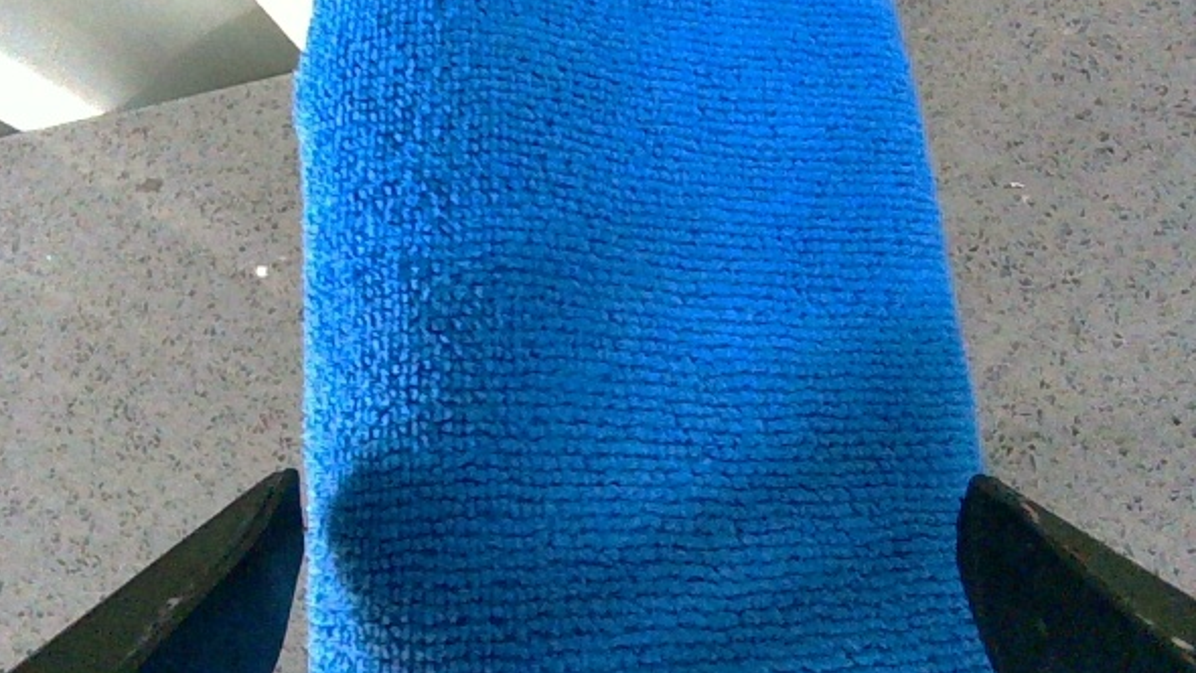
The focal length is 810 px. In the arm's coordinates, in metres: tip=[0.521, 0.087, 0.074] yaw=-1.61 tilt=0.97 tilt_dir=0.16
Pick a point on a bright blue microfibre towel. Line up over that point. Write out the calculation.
Bright blue microfibre towel: pixel (609, 286)
Spot straight below the gripper: (618, 506)
Gap right in the picture ~ 0.000 m
Gap up in the picture ~ 0.030 m
Picture right, in the arm's axes = (cos(yaw), sin(yaw)) = (cos(-1.61), sin(-1.61)) = (-0.039, -0.999)
Picture up, in the arm's axes = (-sin(yaw), cos(yaw)) = (0.999, -0.039)
Move = gap right * picture right + gap up * picture up = 0.000 * (-0.039, -0.999) + 0.030 * (0.999, -0.039) = (0.030, -0.001) m
New position = tip + move = (0.521, 0.087) + (0.030, -0.001) = (0.551, 0.086) m
Distance to move = sqrt(0.030**2 + (-0.001)**2) = 0.030 m
Already lined up (within 0.02 m)? 0.030 >= 0.02, so no
